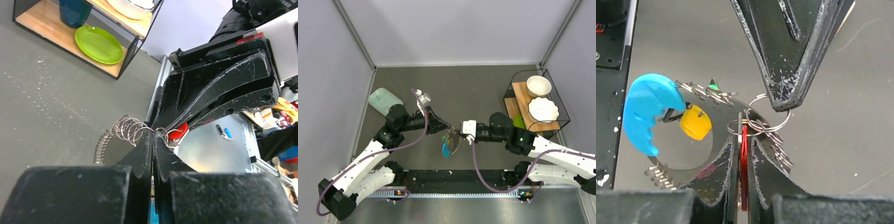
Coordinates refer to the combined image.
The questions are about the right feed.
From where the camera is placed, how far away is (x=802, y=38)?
12.6cm

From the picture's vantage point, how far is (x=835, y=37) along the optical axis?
612mm

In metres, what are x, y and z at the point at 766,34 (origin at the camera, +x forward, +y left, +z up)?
(0.137, -0.012, 0.041)

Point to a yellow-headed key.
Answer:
[697,121]

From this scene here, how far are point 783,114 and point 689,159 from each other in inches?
7.35

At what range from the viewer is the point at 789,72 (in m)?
0.129

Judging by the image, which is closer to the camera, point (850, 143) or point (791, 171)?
point (791, 171)

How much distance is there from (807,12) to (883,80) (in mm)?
572

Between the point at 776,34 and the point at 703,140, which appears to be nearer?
the point at 776,34

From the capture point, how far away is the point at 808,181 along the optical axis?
442mm

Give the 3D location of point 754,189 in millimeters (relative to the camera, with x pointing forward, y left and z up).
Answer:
(78, -3, -23)

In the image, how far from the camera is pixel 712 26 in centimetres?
50.1

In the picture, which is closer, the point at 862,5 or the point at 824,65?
the point at 824,65

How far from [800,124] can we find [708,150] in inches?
7.08

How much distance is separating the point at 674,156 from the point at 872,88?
46.1 centimetres

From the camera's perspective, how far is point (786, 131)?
1.528 feet

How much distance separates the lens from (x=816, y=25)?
0.395 ft

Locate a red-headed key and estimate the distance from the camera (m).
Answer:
[745,143], 0.128 m

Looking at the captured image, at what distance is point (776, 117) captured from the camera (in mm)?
470
